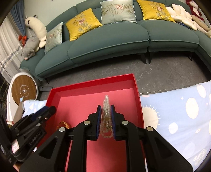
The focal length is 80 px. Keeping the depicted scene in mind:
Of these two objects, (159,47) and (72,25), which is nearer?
(159,47)

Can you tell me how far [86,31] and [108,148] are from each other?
99.4 centimetres

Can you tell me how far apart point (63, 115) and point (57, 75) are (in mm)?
1208

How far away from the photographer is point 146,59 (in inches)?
29.58

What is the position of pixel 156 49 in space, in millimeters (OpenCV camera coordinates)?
(444, -312, 553)

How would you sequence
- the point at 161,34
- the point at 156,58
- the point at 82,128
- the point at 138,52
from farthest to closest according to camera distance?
the point at 156,58
the point at 138,52
the point at 161,34
the point at 82,128

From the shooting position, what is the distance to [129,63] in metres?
0.823

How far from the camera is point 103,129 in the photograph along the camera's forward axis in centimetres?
10.8

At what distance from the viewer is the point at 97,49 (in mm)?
579

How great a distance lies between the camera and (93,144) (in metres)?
0.138

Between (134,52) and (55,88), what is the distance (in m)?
0.638

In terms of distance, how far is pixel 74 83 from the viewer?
89.8 centimetres

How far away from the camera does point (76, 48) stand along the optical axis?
618 mm

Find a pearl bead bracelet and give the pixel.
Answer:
[106,116]

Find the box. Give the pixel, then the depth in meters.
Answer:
(116, 97), 0.190 meters

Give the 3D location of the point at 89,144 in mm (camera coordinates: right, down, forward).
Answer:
(-35, 125, 139)

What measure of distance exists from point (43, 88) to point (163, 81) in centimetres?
150.7

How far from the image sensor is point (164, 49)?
52.3cm

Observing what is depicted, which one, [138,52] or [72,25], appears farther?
[72,25]
